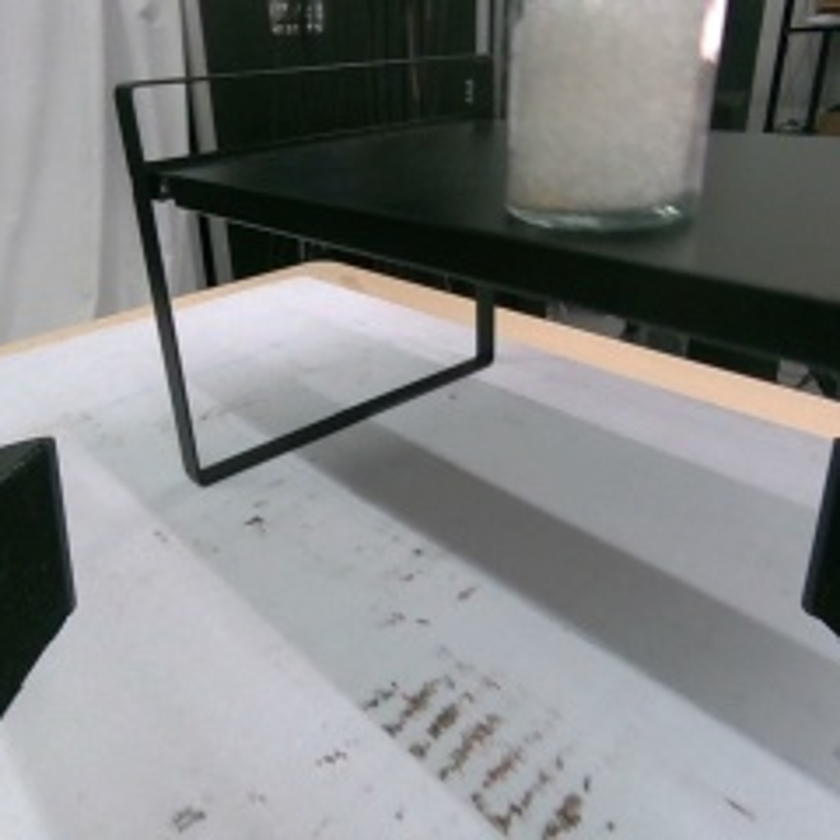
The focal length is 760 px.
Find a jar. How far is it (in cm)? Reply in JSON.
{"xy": [610, 71], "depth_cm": 16.3}
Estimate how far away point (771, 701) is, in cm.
23.7
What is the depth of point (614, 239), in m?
0.170
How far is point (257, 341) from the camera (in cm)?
54.5
